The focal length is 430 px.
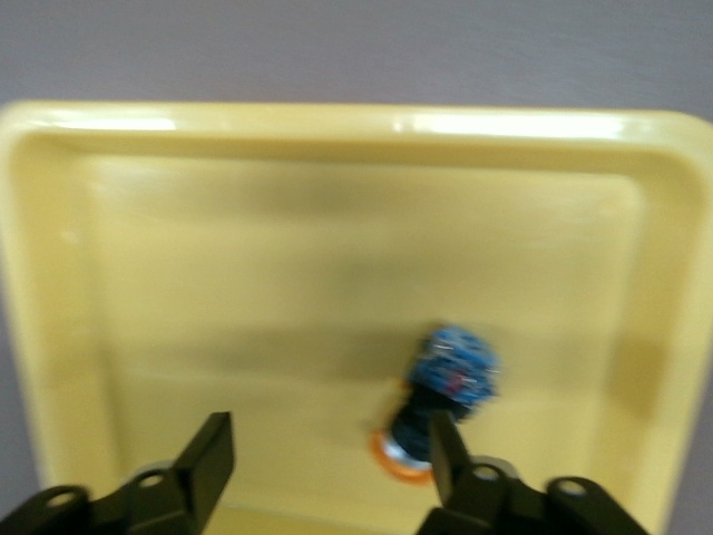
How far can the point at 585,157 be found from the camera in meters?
0.175

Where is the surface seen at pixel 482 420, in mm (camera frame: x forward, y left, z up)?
(229, -66, -81)

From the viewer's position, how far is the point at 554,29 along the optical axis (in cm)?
17.5

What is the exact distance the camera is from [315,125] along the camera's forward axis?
0.603 feet

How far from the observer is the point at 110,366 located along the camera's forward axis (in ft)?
0.859

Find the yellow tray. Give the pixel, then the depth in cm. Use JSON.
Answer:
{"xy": [224, 256], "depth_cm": 23.0}

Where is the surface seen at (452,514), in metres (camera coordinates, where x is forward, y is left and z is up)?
(0.088, -0.019, -0.050)

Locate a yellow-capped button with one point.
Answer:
(440, 402)

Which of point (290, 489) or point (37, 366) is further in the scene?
point (290, 489)

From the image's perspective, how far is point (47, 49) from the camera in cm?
21.5

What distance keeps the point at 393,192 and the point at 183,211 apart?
11.2 centimetres

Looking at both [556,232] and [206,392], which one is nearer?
[556,232]

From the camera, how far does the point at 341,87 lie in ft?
0.641

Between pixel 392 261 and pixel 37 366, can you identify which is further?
pixel 37 366

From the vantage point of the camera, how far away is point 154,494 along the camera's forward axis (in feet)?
0.340

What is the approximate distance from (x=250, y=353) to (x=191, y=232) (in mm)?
74

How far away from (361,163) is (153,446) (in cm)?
22.2

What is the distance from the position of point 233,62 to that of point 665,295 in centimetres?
22.1

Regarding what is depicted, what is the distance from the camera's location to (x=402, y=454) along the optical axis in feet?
0.680
